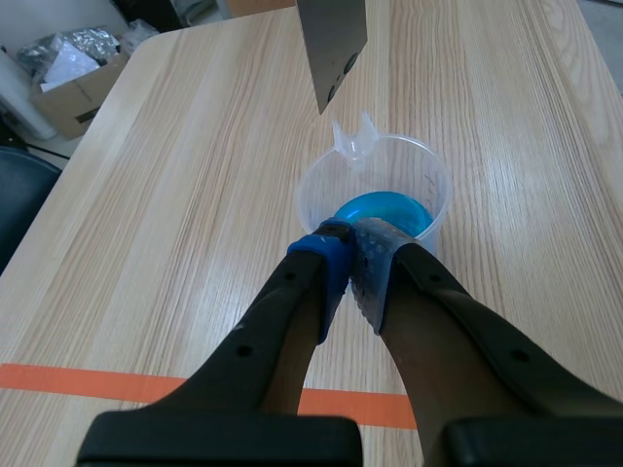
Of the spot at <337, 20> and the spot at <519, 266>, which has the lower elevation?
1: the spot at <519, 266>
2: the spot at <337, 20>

1

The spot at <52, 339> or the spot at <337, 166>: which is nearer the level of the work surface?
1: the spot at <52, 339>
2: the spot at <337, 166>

1

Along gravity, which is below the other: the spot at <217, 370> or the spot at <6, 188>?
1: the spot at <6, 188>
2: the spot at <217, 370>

1

